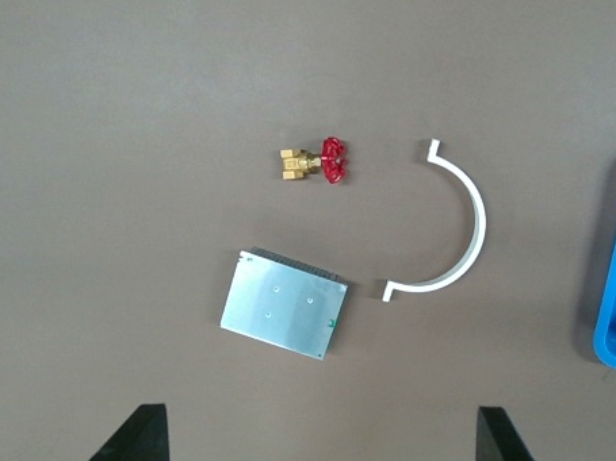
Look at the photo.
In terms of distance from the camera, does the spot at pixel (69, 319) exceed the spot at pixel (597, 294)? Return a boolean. True
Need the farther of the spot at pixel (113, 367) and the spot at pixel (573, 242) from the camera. The spot at pixel (113, 367).
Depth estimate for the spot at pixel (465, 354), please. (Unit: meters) 0.639 m.
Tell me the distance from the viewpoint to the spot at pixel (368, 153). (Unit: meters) 0.616 m.
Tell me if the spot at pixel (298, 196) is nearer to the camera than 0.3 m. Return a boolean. False
